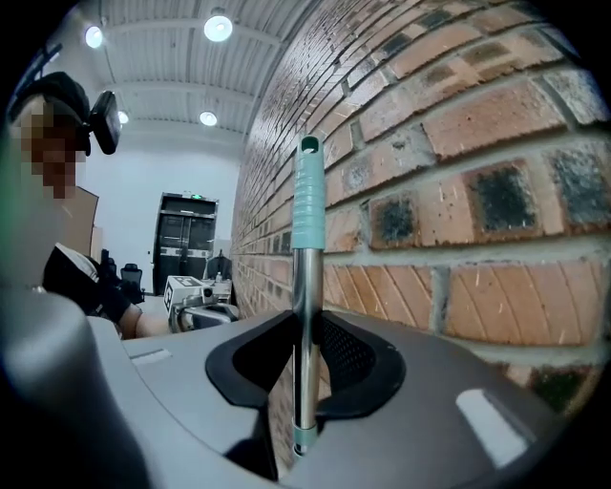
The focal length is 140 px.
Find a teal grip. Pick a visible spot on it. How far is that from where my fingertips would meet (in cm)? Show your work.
Where the fingertips would meet: at (298, 309), depth ~ 10.7 cm
Teal grip: at (310, 199), depth ~ 10.5 cm
Forward = object depth - fingertip depth = 10.5 - 10.7 = -0.2 cm
Right of the fingertips ~ 1.0 cm
Down from the fingertips ~ -8.5 cm
Straight-line distance = sqrt(forward**2 + right**2 + down**2) = sqrt((-0.2)**2 + 1.0**2 + (-8.5)**2) = 8.6 cm
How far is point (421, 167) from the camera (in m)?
0.089
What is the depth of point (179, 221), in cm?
355.8
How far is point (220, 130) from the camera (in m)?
4.106
